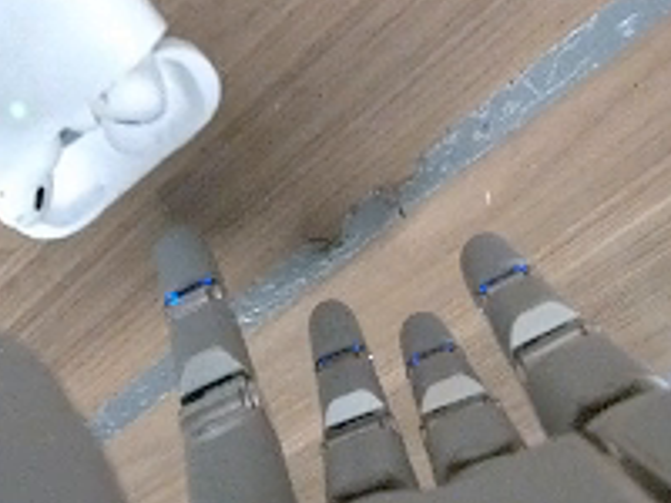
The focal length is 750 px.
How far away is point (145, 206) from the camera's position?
203mm

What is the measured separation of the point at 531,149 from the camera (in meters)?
0.245

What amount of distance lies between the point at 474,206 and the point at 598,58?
5.5 cm

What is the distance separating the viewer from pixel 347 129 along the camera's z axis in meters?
0.212

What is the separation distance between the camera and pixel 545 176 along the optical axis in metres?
0.257

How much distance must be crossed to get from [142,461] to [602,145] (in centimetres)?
20.4

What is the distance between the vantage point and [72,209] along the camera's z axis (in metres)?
0.164

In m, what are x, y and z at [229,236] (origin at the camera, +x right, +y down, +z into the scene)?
(-0.032, -0.004, 0.224)

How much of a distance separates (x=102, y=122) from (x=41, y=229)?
29 mm

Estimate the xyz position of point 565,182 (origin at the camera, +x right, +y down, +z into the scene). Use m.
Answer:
(0.077, -0.020, 0.264)

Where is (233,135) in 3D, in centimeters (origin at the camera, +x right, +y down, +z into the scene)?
(-2.8, -2.7, 19.9)

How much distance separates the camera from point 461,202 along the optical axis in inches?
9.90

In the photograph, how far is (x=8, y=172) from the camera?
0.147 metres

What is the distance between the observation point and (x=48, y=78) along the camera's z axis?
140 mm

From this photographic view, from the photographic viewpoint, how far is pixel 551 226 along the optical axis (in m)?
0.279
